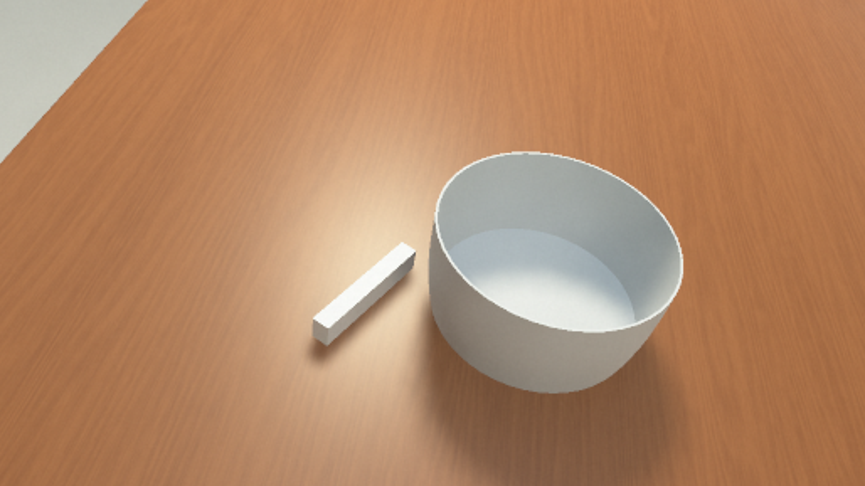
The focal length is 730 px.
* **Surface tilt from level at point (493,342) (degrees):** 86 degrees
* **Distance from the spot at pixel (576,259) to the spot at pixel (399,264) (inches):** 4 inches
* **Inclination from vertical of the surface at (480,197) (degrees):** 5 degrees
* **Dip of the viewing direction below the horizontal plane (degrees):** 44 degrees
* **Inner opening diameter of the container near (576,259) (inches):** 4 inches
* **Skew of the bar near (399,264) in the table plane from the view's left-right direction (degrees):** 55 degrees
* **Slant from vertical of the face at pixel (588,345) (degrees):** 1 degree
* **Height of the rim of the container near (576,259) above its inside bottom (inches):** 2 inches
